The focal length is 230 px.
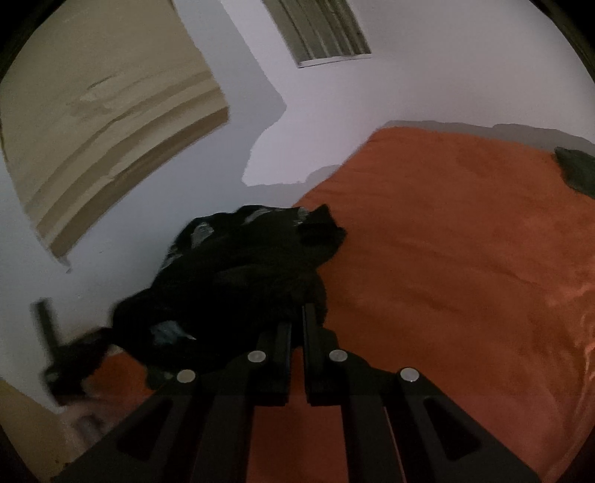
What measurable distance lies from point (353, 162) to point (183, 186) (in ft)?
1.840

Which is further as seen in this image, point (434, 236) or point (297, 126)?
point (297, 126)

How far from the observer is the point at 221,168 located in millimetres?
534

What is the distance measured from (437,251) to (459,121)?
0.750 m

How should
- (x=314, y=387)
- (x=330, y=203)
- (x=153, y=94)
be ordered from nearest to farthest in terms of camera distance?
(x=314, y=387)
(x=153, y=94)
(x=330, y=203)

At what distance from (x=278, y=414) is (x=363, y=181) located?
622mm

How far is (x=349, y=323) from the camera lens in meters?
0.363

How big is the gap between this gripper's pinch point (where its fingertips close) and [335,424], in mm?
246

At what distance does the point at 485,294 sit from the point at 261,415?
42.4 centimetres

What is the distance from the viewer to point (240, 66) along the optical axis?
446 mm

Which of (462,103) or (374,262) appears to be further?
(462,103)

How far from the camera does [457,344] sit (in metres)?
0.252

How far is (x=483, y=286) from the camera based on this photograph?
0.959 ft

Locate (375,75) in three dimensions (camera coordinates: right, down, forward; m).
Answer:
(0.338, -0.750, 0.726)

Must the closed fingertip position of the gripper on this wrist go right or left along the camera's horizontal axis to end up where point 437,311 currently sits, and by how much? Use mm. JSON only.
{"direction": "right", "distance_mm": 226}

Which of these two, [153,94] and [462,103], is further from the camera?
[462,103]

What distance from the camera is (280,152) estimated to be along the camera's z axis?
2.038 feet

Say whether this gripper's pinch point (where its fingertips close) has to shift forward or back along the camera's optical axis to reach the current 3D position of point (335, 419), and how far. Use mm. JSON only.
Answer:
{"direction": "forward", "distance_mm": 120}

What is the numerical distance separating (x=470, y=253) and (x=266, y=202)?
1.778 ft

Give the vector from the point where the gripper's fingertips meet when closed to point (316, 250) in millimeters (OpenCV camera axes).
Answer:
(37, -30, 326)

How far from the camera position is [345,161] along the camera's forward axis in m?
0.771

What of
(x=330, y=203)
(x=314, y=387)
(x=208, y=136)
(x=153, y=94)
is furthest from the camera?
(x=330, y=203)

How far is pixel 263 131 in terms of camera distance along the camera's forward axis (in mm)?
568

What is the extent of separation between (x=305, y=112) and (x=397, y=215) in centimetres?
42.7

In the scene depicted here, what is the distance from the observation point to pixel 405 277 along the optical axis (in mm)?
381

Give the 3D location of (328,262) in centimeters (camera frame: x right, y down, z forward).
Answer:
(6.7, 3.1, 47.9)

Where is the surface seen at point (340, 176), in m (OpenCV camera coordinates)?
(0.142, -0.236, 0.716)
